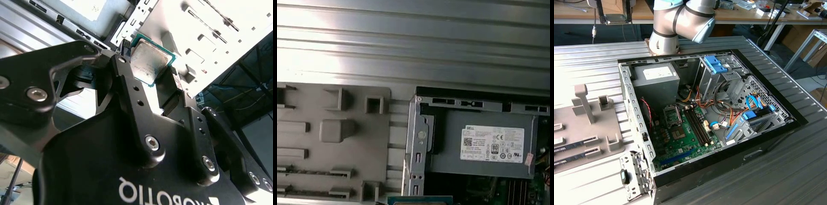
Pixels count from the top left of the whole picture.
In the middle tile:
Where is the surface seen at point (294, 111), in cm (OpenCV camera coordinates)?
(-21.3, 1.6, 47.0)

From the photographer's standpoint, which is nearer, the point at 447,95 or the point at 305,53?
the point at 447,95

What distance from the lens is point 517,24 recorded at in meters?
0.508

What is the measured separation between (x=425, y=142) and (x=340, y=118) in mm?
215

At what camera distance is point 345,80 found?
48.7 cm

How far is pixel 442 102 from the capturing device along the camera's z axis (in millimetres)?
324

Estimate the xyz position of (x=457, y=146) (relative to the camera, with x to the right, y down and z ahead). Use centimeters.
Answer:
(5.3, 5.4, 33.1)

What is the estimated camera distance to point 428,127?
0.317 metres

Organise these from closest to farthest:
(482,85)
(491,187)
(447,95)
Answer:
(447,95), (491,187), (482,85)

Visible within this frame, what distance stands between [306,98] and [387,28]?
193 millimetres

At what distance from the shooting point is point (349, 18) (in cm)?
49.4

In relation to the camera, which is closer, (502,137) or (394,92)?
(502,137)

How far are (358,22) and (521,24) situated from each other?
297 millimetres

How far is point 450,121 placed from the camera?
331 millimetres

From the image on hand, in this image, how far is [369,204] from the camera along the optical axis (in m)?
0.454

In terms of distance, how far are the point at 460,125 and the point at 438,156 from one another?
4.7cm

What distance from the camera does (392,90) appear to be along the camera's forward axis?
489 mm
